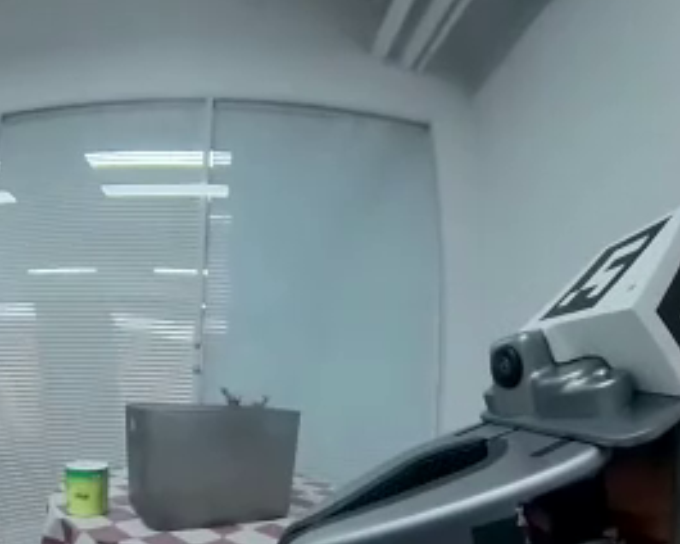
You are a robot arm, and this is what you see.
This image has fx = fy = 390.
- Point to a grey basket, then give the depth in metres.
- (209, 465), 0.64 m
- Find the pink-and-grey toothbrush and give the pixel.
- No pink-and-grey toothbrush in view, so I can't say.
